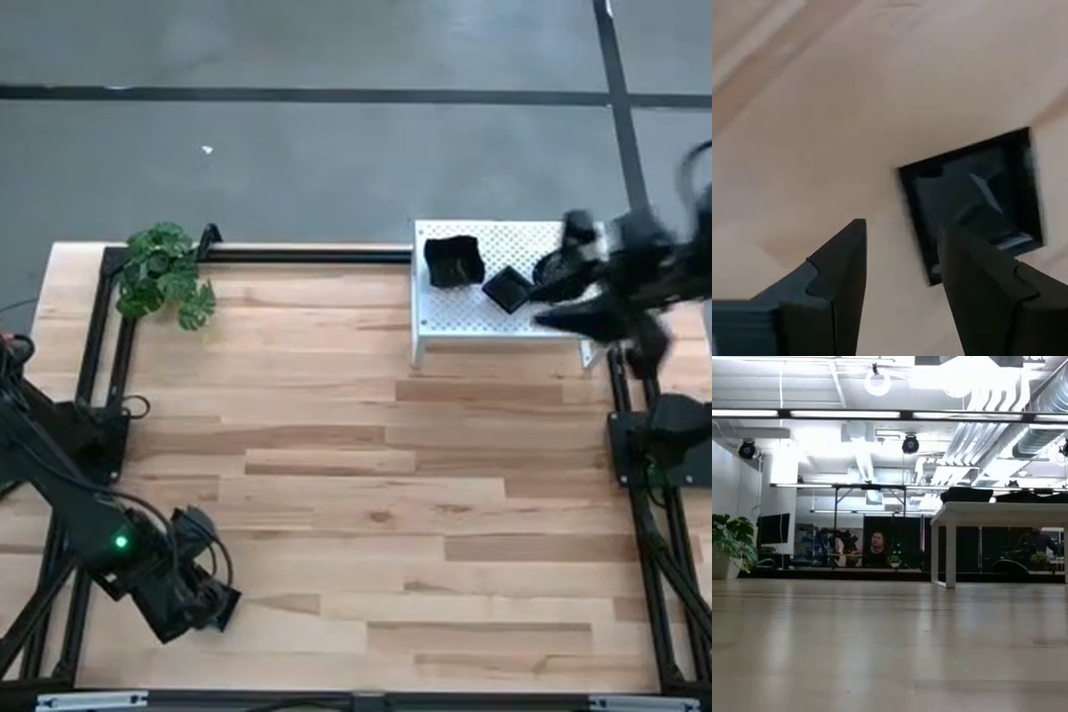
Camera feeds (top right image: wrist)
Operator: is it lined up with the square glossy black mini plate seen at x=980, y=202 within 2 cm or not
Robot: No
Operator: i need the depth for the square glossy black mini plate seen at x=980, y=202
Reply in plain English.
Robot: From the lens, the square glossy black mini plate seen at x=980, y=202 is about 16.8 cm away.
